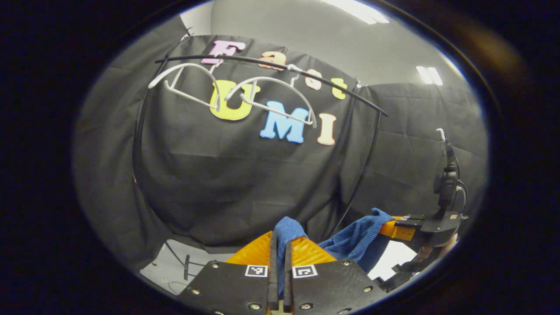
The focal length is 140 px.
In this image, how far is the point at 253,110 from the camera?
801 millimetres

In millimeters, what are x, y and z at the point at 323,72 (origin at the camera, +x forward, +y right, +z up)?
(888, 356, 807)

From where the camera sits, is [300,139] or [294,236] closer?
[294,236]

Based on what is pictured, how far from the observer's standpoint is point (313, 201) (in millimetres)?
1027

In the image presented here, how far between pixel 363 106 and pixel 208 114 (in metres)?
1.24

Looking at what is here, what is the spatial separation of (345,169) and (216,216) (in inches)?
41.99

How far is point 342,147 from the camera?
108.8 cm

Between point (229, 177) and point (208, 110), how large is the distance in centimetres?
50.0

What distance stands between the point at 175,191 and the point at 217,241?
0.60 metres

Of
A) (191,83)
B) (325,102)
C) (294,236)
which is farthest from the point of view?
(325,102)

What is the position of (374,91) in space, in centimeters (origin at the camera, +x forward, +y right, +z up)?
(96.5, 92.5, 74.9)

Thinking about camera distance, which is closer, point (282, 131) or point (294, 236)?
point (294, 236)

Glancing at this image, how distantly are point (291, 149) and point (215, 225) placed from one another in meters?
0.86

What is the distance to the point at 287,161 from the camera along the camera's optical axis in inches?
36.98

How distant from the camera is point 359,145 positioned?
102.4 centimetres

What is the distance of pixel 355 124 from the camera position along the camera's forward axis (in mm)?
1023

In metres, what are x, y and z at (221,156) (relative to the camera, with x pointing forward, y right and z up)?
(0.798, -0.350, 0.020)

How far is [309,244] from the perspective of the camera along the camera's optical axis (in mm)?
101

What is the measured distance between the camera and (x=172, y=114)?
0.65 metres

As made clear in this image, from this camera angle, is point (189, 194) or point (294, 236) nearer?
point (294, 236)

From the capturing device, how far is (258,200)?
0.93 meters

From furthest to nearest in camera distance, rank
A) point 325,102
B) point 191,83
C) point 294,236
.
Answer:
point 325,102 > point 191,83 > point 294,236

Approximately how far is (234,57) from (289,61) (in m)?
0.79
